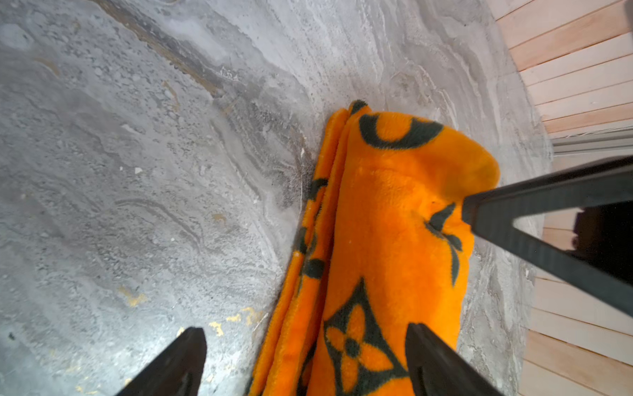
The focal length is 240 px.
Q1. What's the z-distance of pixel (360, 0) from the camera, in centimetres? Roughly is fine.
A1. 22 centimetres

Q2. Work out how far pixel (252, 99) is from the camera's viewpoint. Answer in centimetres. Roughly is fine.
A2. 16 centimetres

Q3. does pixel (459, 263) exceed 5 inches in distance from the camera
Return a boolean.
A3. true

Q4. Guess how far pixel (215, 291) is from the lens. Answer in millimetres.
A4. 155 millimetres

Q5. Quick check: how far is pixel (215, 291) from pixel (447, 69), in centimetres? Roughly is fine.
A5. 35 centimetres

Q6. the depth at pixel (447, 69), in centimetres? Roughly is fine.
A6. 30 centimetres

